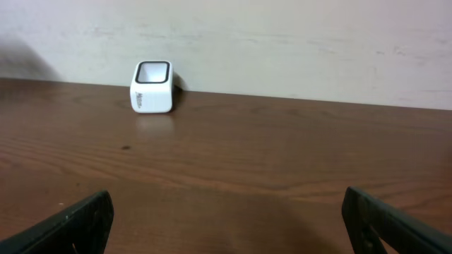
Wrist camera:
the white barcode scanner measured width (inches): 3
